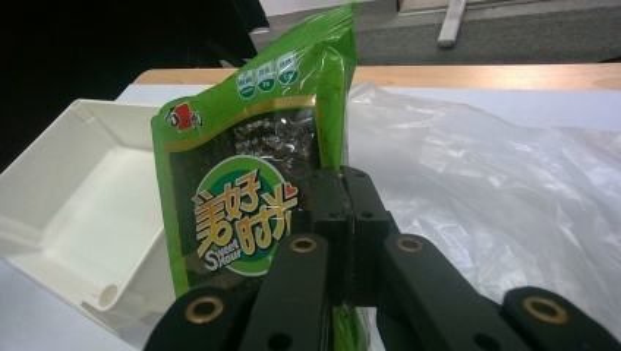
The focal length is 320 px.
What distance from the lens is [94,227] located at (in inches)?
15.36

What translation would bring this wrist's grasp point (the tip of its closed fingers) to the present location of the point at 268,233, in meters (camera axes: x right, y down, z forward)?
(-0.025, 0.016, 0.011)

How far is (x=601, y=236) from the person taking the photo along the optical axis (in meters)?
0.183

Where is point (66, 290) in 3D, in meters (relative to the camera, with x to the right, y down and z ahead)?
(-0.247, 0.118, 0.321)

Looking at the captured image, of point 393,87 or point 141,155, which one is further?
point 141,155

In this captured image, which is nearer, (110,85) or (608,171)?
(608,171)

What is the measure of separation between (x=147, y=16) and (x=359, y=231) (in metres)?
1.463

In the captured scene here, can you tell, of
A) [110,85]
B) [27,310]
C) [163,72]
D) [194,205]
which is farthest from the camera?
[110,85]

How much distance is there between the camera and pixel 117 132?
0.451 meters

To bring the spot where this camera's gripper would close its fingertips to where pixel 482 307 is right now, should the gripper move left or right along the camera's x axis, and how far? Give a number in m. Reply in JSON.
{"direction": "right", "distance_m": 0.020}

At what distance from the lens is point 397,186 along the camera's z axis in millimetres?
285

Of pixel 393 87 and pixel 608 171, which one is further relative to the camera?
pixel 393 87

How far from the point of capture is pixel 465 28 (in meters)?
1.347

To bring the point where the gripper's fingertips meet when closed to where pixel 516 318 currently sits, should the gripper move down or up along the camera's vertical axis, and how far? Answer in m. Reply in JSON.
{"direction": "down", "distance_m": 0.017}

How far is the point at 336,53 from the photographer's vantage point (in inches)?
4.48

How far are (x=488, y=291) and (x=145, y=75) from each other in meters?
0.672

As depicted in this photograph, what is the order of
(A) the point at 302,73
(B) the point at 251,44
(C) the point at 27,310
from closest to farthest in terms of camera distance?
(A) the point at 302,73, (C) the point at 27,310, (B) the point at 251,44

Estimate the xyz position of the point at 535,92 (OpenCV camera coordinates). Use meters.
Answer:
(0.222, -0.081, 0.311)

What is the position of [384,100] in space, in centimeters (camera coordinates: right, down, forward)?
(5.4, -5.5, 23.2)

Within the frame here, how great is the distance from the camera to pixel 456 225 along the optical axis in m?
0.250

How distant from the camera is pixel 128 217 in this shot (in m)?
0.382

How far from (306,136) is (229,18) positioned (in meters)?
1.415

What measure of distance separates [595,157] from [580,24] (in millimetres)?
1395

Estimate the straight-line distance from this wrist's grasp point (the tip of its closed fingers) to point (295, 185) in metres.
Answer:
0.017

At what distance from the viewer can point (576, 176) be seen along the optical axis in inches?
7.69

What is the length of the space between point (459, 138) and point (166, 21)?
142.6 centimetres
